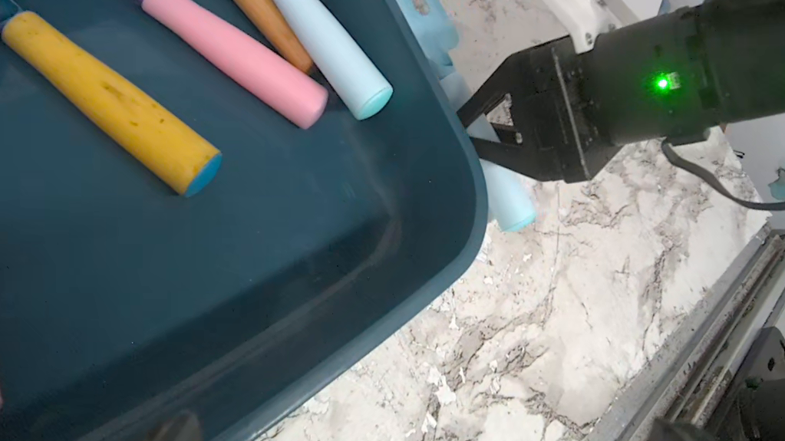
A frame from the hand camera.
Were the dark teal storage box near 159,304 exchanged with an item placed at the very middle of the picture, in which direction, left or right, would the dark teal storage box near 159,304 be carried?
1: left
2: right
2
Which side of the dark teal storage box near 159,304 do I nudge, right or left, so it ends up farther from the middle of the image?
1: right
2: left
1
